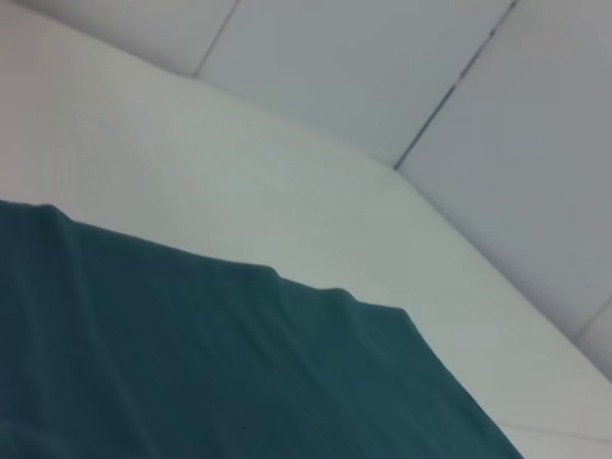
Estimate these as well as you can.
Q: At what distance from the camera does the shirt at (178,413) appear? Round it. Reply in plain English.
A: The shirt at (178,413) sits 0.43m from the camera.
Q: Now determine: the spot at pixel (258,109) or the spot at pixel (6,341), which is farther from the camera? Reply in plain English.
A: Of the spot at pixel (258,109) and the spot at pixel (6,341), the more remote from the camera is the spot at pixel (258,109).
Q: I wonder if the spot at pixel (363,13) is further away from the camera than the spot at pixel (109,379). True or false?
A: true
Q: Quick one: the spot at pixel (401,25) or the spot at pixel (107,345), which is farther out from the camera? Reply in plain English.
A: Of the spot at pixel (107,345) and the spot at pixel (401,25), the one with the larger depth is the spot at pixel (401,25).
